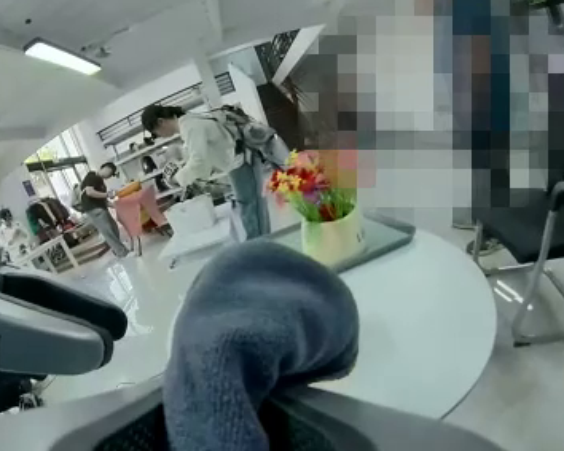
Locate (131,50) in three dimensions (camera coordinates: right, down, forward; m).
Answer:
(-1.888, -2.555, 2.584)

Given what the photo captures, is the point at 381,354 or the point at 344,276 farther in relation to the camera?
the point at 344,276

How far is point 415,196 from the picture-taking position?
245.2 cm

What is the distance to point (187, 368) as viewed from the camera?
6.0 centimetres

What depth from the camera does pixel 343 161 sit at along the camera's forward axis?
0.353 meters

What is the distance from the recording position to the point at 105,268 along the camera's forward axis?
2.623m

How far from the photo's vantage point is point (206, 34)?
3.156 meters

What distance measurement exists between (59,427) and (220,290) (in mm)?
67

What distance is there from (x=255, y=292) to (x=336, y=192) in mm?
332

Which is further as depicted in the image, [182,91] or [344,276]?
[182,91]

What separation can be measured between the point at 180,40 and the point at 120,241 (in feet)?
10.446

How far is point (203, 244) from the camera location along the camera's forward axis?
1413mm

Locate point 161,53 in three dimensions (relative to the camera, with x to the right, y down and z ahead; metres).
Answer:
(-1.675, -2.776, 3.088)

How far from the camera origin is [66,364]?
0.224ft

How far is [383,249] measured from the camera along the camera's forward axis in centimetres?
41.5

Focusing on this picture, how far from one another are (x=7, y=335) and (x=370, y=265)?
1.429ft

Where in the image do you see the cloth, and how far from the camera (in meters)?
(244,317), 0.075 meters

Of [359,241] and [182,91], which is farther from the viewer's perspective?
[182,91]
